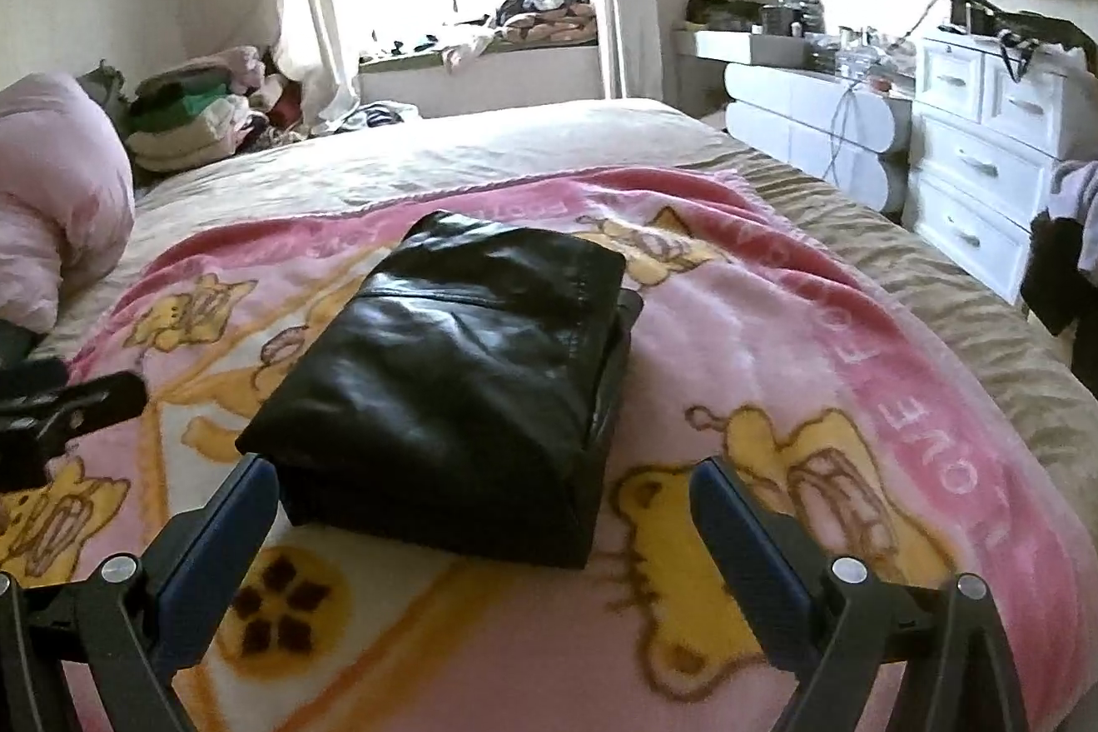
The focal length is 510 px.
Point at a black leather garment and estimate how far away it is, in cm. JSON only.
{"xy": [455, 381], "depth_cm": 26.9}
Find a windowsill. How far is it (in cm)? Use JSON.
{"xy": [481, 52], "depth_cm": 262.5}
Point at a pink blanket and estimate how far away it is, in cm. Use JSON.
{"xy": [780, 356], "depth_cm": 36.1}
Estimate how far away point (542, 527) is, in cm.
23.7
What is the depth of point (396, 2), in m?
2.825
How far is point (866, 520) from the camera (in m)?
0.212
